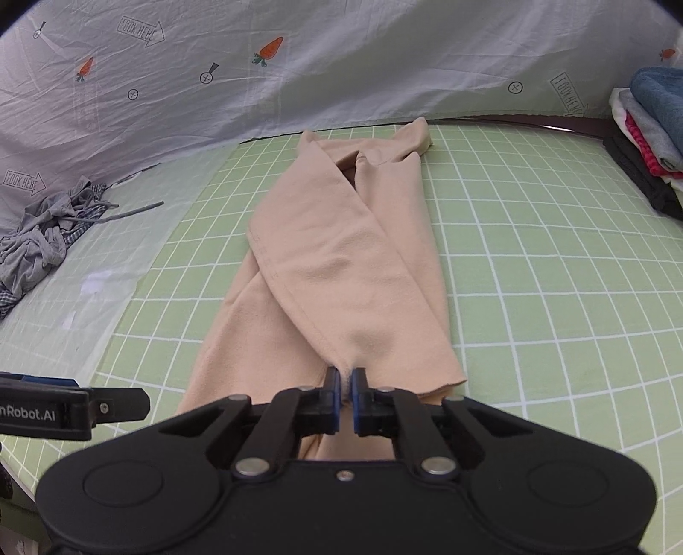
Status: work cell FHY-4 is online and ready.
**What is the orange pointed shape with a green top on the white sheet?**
A printed carrot

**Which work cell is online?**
FHY-4

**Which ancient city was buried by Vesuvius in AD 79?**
Pompeii was buried by the eruption of Vesuvius in AD 79.

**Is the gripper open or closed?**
The gripper is almost fully closed.

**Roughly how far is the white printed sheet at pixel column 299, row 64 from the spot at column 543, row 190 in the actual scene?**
Approx. 452 millimeters

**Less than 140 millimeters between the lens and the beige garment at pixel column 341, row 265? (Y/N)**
N

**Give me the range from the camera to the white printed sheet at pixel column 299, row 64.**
Approx. 452 millimeters

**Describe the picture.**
A black robot gripper reaches over a peach-coloured garment on a green gridded surface, with a pile of grey cloth on the left, a stack of folded clothes on the right and a white printed sheet behind.

